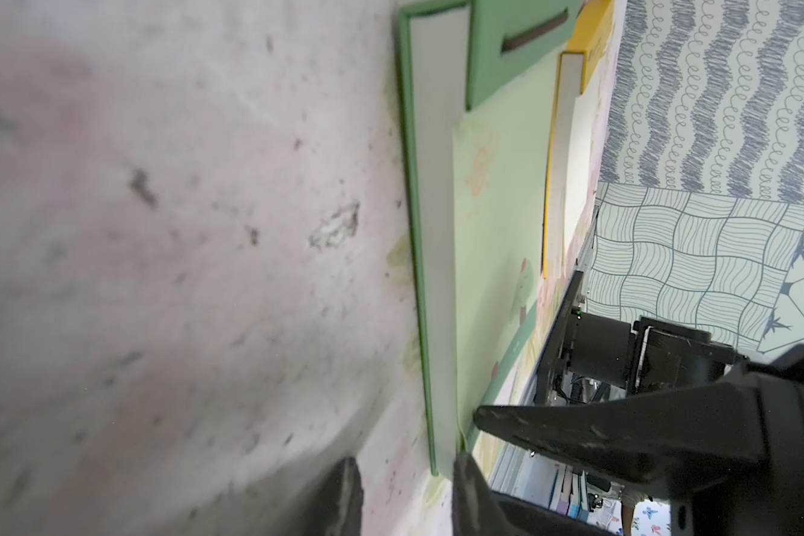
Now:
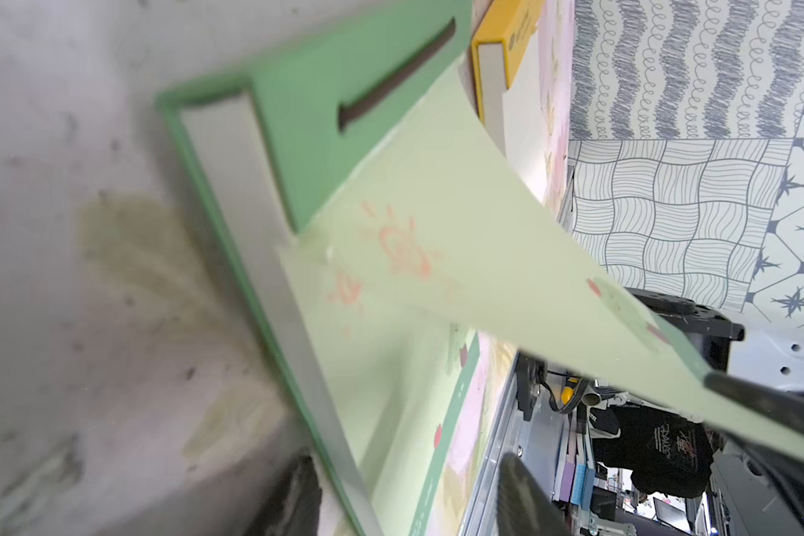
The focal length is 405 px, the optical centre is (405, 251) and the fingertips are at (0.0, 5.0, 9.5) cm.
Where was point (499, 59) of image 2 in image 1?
[578, 67]
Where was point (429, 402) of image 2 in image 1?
[498, 339]
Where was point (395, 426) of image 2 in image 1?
[478, 339]
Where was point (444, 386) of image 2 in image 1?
[507, 332]
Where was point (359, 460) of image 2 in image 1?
[459, 346]
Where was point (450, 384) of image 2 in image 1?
[510, 333]
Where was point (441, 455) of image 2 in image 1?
[496, 389]
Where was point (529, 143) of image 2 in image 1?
[580, 156]
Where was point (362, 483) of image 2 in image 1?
[455, 364]
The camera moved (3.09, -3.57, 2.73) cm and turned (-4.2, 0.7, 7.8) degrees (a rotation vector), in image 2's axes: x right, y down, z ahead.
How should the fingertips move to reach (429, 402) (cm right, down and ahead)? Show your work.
Same point in image 1: (498, 339)
Lens distortion: small
Corrected for the turn = (498, 339) rotated by (4.2, -0.7, -7.8) degrees = (501, 295)
Shift in y = 295 - 402 = -107 px
Pixels from centre = 295 - 251 = 44 px
Depth = (focal length × move down - pixels from centre × move ahead) / shift = (405 × (-3.57) - 44 × 2.73) / (-107) = (-1445.85 - 120.12) / (-107) = -1565.97 / (-107) = 14.6 cm
Right of the camera ≈ 0.9 cm
Down from the camera ≈ 5.2 cm
From the fingertips = (right, down, depth) - fingertips = (0.9, 5.2, 14.6) - (0.0, 5.0, 9.5) = (0.9, 0.2, 5.1) cm
Between the fingers? no
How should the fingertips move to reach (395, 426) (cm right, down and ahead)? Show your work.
Same point in image 1: (478, 339)
Lens distortion: small
Corrected for the turn = (478, 339) rotated by (4.2, -0.7, -7.8) degrees = (481, 298)
Shift in y = 298 - 426 = -128 px
Pixels from centre = 298 - 251 = 47 px
Depth = (focal length × move down - pixels from centre × move ahead) / shift = (405 × (-3.57) - 47 × 2.73) / (-128) = (-1445.85 - 128.31) / (-128) = -1574.16 / (-128) = 12.3 cm
Right of the camera ≈ -0.3 cm
Down from the camera ≈ 5.0 cm
From the fingertips = (right, down, depth) - fingertips = (-0.3, 5.0, 12.3) - (0.0, 5.0, 9.5) = (-0.3, 0.0, 2.8) cm
Between the fingers? no
